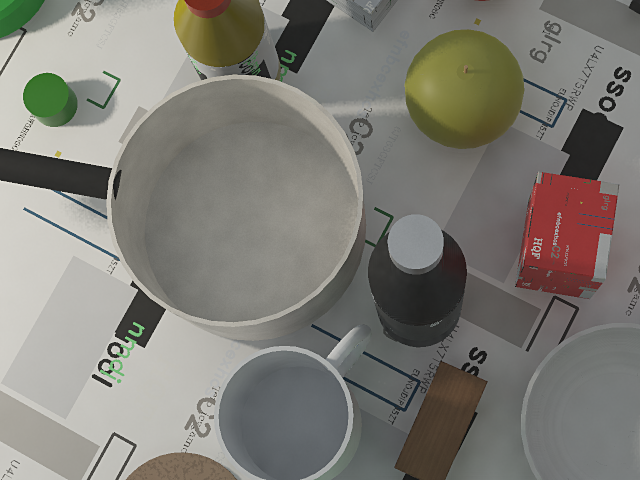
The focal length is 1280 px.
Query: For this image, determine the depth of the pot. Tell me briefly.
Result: The camera is separated from the pot by 93.3 cm.
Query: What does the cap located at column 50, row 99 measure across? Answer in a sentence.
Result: For the cap located at column 50, row 99, the width is 4.0 cm.
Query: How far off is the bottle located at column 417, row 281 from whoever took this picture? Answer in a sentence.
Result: The camera depth at the bottle located at column 417, row 281 is 71.9 cm.
